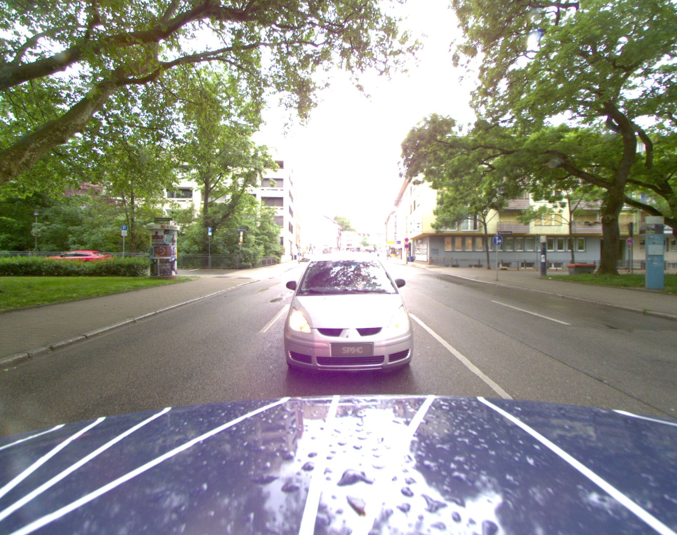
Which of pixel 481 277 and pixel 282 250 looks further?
pixel 282 250

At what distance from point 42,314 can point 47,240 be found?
26583 millimetres

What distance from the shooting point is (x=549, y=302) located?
9.85 meters

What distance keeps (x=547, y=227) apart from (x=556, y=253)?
379 centimetres

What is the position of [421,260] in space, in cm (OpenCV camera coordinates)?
(1202, -104, 4103)

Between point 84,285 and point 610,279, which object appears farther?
point 610,279

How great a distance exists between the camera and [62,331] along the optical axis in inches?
235

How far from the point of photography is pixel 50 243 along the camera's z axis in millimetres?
24202

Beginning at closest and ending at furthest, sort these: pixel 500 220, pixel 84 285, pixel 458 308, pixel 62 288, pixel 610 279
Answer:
1. pixel 458 308
2. pixel 62 288
3. pixel 84 285
4. pixel 610 279
5. pixel 500 220

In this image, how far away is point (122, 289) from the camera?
10662 mm

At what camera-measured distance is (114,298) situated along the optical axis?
975cm

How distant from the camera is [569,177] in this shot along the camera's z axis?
1791cm

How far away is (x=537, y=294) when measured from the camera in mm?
11691

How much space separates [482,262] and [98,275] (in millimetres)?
36890

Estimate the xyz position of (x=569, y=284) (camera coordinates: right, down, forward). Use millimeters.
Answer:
(11377, 784, 13971)

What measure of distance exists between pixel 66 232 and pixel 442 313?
31789 mm

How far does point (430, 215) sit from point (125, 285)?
30049 millimetres

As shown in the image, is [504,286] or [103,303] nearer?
[103,303]

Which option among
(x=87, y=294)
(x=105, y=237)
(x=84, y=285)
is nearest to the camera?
(x=87, y=294)

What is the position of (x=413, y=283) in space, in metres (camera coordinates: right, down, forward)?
(3.95, 0.82, 14.93)

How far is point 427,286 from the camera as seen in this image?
13623 mm

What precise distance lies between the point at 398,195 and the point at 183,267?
2156 inches

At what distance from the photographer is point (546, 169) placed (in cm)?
1711
